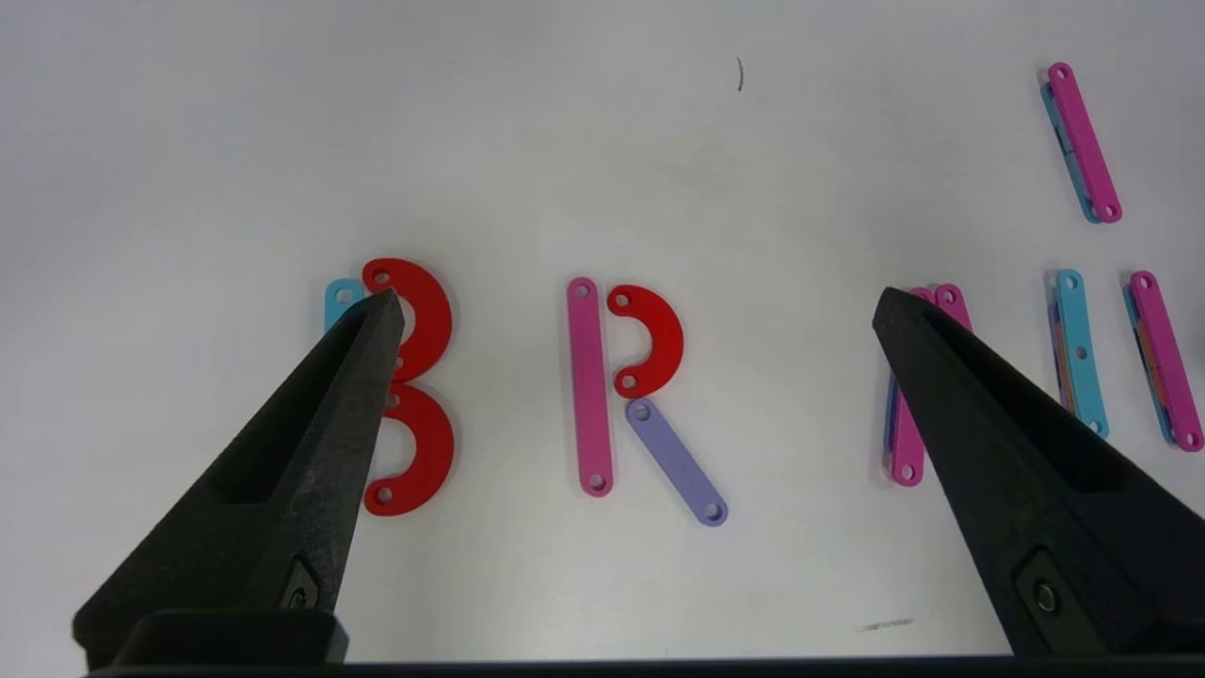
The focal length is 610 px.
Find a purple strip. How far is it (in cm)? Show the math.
Position in the image: (675, 460)
Opposite edges: (633, 401), (721, 524)
Size in pixels = sqrt((721 - 633)**2 + (524 - 401)**2) = 151 px
True size ~ 8.9 cm
Distance = focal length * true size / size in pixels = 610 * 8.9 / 151 = 36.0 cm
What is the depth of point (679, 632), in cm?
34.1
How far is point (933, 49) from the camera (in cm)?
46.5
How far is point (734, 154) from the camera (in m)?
0.412
